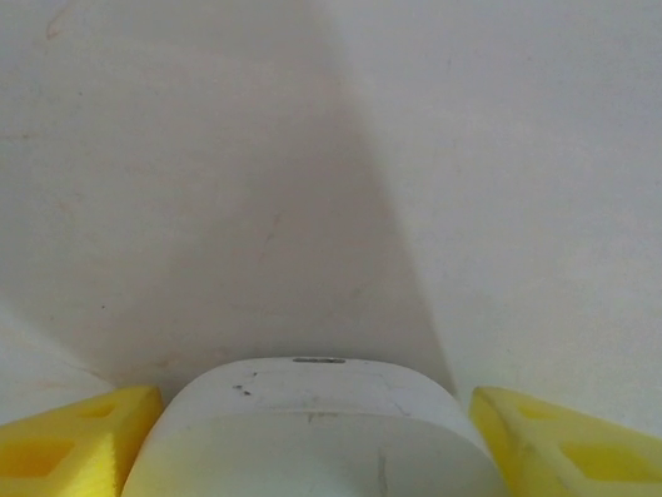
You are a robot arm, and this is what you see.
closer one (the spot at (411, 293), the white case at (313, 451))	the white case at (313, 451)
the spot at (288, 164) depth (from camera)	0.09 m
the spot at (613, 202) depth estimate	0.09 m
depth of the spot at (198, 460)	0.07 m
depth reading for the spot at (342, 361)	0.09 m
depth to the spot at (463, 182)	0.09 m
